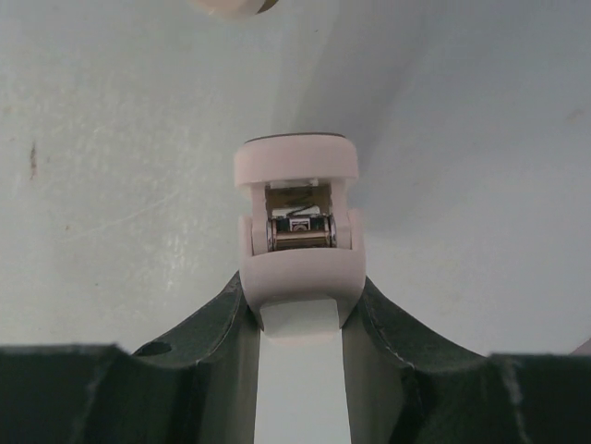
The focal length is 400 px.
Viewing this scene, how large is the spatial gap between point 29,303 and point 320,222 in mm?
256

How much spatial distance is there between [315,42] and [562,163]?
117 millimetres

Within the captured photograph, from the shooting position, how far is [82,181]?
20.0 centimetres

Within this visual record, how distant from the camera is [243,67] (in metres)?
0.157

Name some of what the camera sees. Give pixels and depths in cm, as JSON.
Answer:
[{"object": "white stapler", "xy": [299, 278], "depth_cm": 8.3}]

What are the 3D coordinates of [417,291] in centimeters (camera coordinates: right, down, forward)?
(6.9, 3.9, 22.3)

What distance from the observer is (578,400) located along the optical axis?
0.030 metres

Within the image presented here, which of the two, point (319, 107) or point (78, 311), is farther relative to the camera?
point (78, 311)

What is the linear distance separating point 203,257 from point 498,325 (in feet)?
0.583

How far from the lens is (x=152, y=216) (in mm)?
209

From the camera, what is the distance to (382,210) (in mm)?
192

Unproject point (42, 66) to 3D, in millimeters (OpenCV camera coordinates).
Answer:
(-104, -64, 165)

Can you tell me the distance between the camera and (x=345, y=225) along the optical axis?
0.287ft

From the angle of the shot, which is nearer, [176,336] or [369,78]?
[176,336]

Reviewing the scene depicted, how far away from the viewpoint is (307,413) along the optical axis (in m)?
0.319

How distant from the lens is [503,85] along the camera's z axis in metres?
0.150

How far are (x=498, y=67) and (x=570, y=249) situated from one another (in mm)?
106
